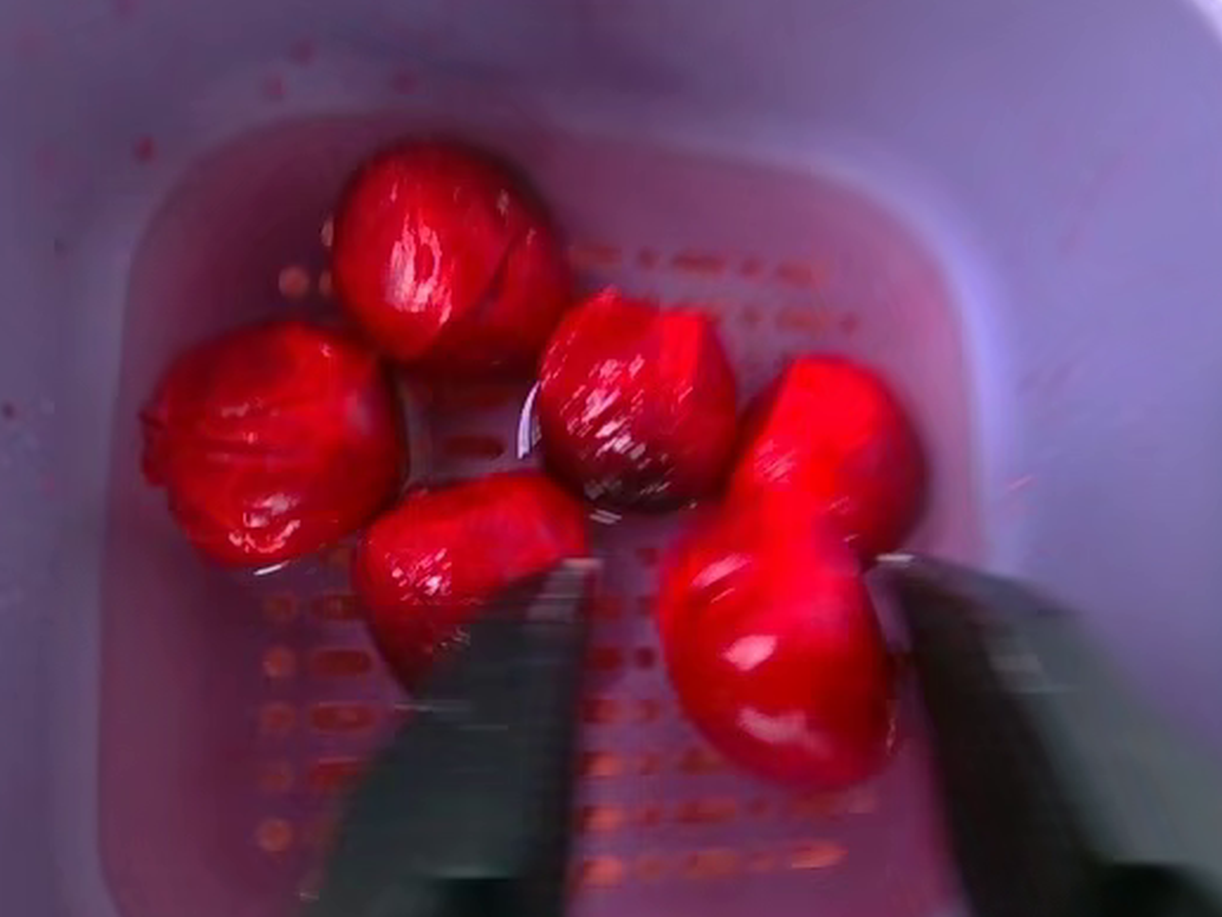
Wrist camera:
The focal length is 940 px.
Tell me if the red cherry at [637, 405] is wider than 0.042 m.
No
How far back from the lens is the red cherry at [637, 405]?
0.114 m
